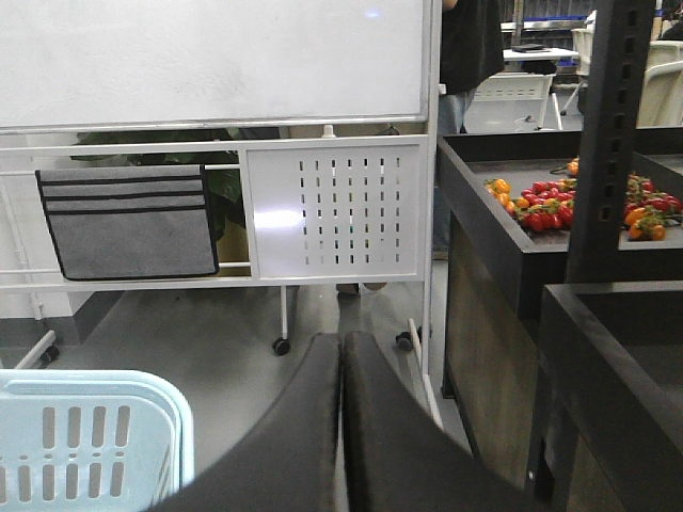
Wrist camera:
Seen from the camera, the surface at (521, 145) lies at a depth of 1330 mm.
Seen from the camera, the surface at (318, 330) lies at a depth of 1884 mm.
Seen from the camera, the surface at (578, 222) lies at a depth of 569 mm.
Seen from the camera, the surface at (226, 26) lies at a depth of 1150 mm.
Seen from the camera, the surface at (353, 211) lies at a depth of 1313 mm.
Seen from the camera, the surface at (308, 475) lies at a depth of 65 mm.
